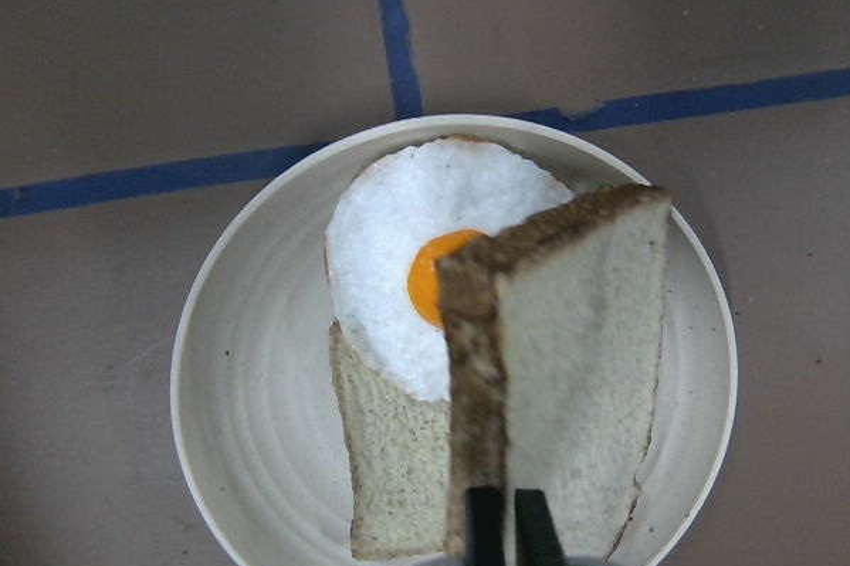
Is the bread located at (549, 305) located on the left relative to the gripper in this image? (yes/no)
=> no
